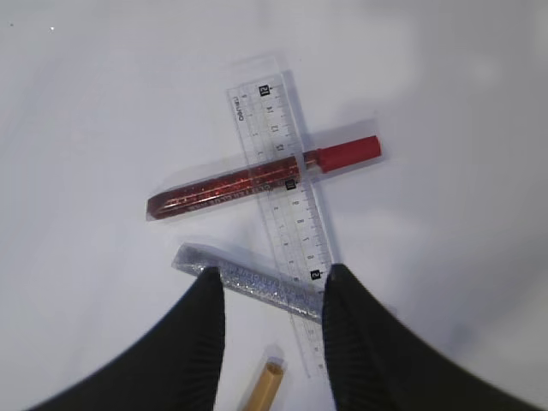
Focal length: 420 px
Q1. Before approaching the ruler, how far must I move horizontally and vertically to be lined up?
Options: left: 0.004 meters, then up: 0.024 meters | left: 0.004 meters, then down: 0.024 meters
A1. left: 0.004 meters, then up: 0.024 meters

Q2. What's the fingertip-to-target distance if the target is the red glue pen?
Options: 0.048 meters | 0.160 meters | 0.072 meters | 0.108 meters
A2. 0.108 meters

